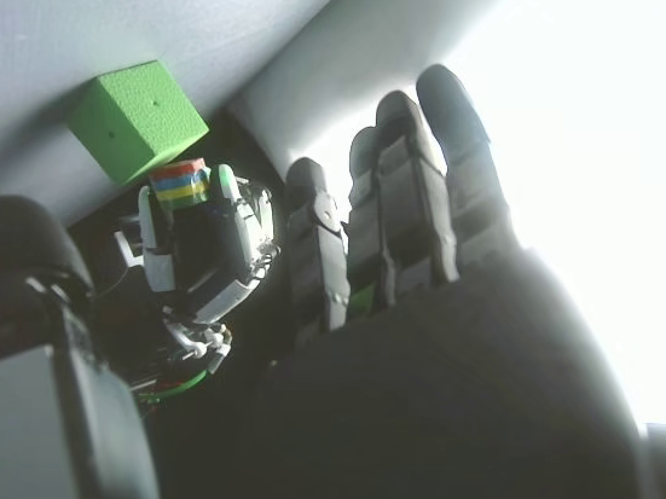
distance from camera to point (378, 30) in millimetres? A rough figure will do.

541 millimeters

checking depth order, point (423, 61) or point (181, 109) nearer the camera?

Point (181, 109)

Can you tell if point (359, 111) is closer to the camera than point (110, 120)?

No

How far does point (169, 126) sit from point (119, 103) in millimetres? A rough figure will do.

36 millimeters

